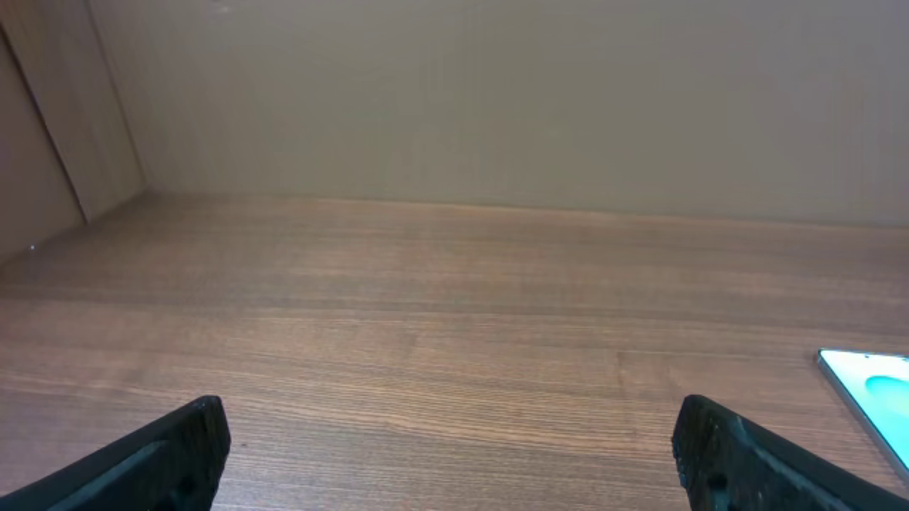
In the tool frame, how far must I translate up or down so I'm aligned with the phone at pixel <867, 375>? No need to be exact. down: 0.16 m
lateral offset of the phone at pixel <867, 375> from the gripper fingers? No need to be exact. right: 0.31 m
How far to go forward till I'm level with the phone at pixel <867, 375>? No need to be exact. 0.20 m
